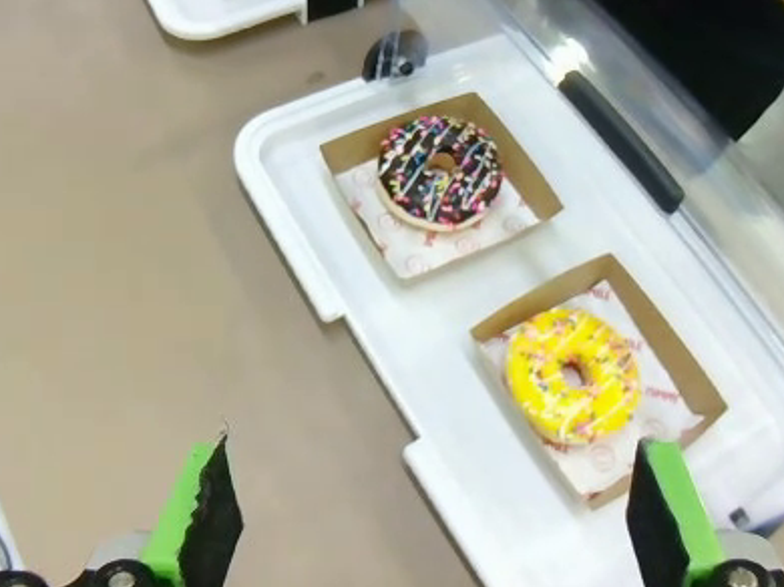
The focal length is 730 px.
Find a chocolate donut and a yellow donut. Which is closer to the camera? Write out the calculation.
Chocolate donut: at (441, 175), depth ≈ 52.7 cm
Yellow donut: at (557, 340), depth ≈ 46.7 cm
Comparison: 46.7 < 52.7
Answer: yellow donut
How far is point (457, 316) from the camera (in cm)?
50.3
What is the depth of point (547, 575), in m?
0.418
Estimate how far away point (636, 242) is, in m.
0.554
